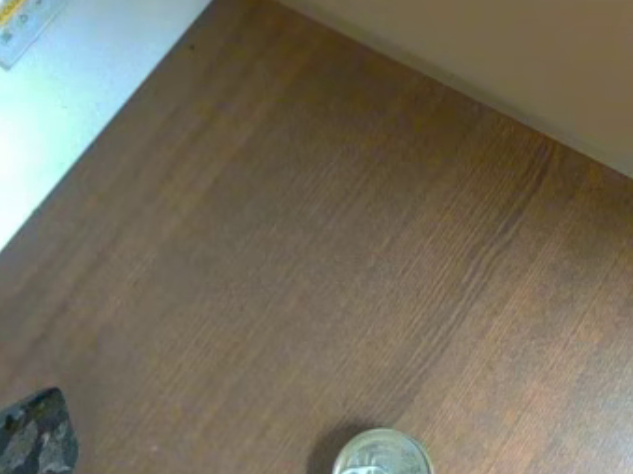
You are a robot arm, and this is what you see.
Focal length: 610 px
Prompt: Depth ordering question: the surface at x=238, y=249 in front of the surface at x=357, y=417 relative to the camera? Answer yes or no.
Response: No

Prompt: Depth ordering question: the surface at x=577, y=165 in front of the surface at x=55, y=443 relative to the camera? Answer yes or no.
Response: No

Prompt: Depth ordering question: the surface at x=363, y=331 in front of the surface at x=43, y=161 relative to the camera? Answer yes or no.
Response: Yes

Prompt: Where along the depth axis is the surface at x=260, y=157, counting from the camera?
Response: The surface at x=260, y=157 is at a depth of 60.2 cm.

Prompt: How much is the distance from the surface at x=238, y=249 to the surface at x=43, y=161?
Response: A string stretched from the surface at x=238, y=249 to the surface at x=43, y=161 would measure 21.9 cm.

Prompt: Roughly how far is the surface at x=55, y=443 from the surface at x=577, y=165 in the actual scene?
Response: The estimated distance from the surface at x=577, y=165 to the surface at x=55, y=443 is 51.2 cm.

